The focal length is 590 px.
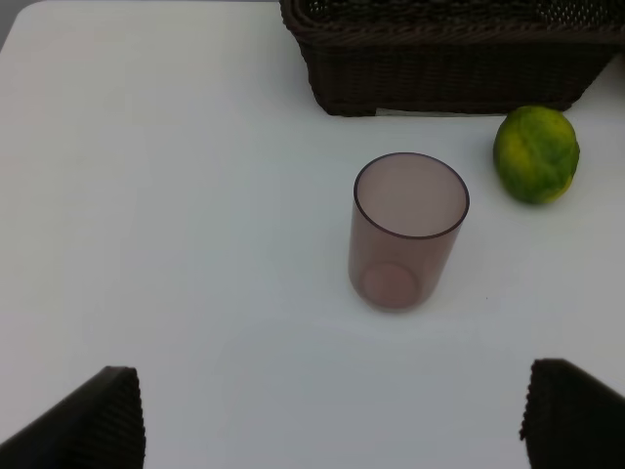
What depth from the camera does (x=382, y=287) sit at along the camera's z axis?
1.239ft

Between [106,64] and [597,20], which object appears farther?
[106,64]

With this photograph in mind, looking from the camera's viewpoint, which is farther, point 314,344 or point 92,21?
point 92,21

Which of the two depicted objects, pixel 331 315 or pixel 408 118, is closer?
pixel 331 315

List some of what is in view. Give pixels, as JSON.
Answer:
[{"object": "mauve cup", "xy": [407, 229]}]

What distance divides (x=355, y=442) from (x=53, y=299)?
22.5cm

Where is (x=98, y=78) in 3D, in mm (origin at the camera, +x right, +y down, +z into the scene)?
(-203, -148, 555)

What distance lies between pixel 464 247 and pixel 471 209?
39mm

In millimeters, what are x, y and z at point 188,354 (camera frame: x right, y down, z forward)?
(-83, 75, 385)

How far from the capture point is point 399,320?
40.4 centimetres

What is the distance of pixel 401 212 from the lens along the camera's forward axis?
0.370 metres

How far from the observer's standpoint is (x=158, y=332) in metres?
0.394

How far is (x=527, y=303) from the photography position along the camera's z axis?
41.4 centimetres

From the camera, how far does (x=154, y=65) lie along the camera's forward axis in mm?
569

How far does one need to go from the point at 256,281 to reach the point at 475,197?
0.189 meters

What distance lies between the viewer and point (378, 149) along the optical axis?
19.97 inches

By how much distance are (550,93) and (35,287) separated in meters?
0.430

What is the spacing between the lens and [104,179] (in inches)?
18.80
